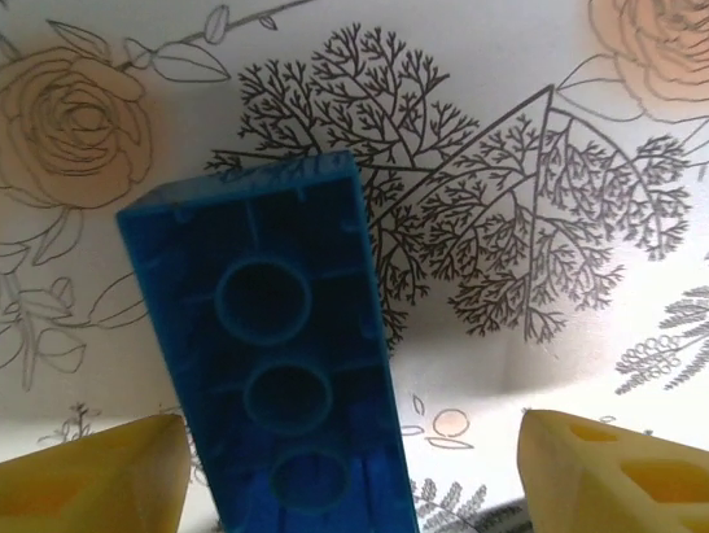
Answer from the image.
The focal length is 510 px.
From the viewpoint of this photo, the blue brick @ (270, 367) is 73mm away.
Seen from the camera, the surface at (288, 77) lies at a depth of 80mm.
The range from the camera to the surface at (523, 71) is 82mm.
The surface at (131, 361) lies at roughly 97mm from the camera.
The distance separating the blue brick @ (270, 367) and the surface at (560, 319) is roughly 58mm.
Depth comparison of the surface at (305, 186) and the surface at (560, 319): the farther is the surface at (560, 319).
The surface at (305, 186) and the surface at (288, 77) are 26mm apart.
